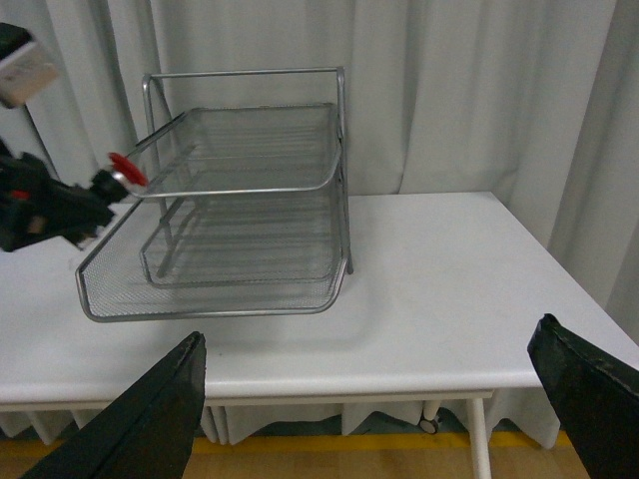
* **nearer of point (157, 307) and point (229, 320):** Point (157, 307)
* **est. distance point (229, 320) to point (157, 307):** 0.123 m
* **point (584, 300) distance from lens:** 0.497 m
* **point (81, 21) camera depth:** 0.579 m
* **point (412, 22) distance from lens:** 0.603 m
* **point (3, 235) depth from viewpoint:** 0.258 m
